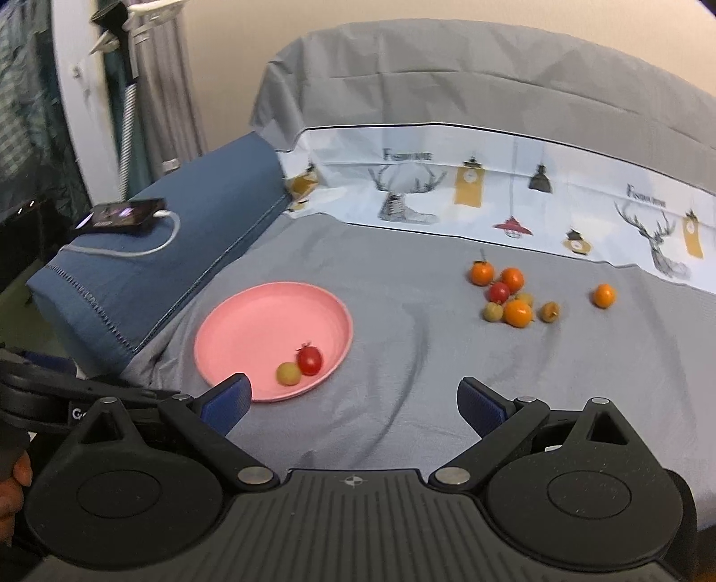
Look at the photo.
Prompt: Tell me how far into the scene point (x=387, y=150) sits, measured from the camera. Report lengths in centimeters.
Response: 71.4 cm.

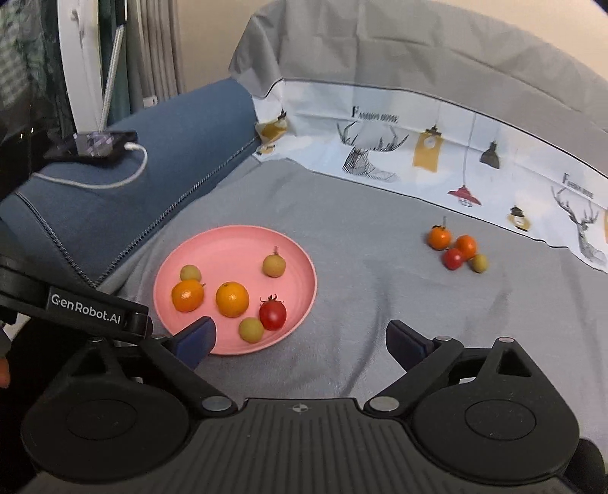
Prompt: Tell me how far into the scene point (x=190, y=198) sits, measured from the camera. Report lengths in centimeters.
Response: 46.4 cm.

